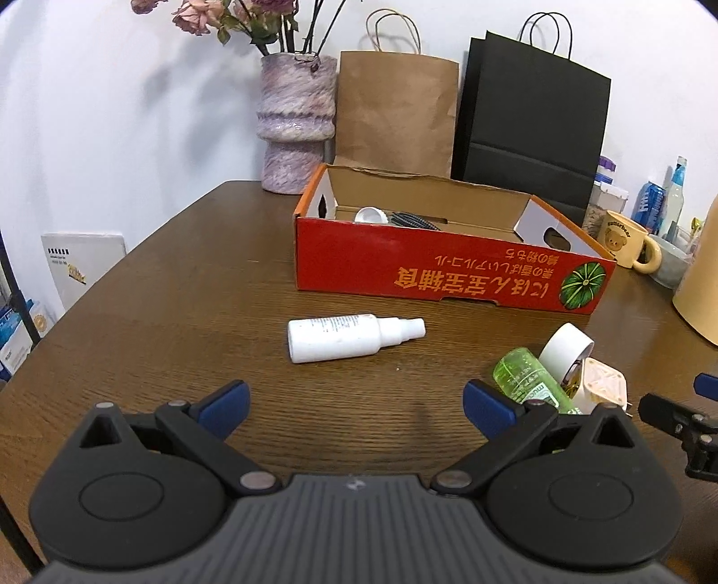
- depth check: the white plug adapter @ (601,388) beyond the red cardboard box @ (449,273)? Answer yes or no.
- No.
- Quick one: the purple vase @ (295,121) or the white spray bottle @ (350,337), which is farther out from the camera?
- The purple vase.
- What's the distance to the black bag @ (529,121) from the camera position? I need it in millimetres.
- 438mm.
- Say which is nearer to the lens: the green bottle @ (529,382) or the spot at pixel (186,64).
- The green bottle @ (529,382).
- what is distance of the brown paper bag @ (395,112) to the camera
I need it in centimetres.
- 49.7cm.
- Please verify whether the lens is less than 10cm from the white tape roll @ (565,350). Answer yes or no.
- No.
